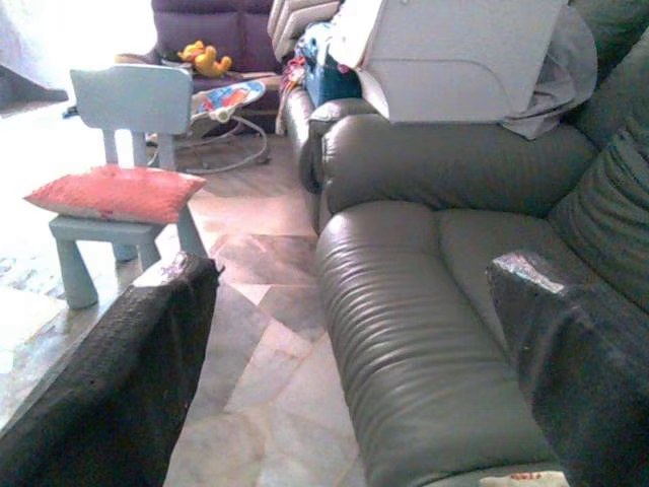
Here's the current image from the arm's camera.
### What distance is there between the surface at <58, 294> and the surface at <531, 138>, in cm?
141.9 centimeters

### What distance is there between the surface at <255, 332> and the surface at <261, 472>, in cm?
39.6 centimeters

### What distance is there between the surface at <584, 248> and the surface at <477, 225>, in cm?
20.6 centimeters

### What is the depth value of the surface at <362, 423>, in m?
0.523 meters

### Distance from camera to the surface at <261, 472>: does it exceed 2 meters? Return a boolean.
False

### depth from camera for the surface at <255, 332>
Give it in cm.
117.1 centimeters

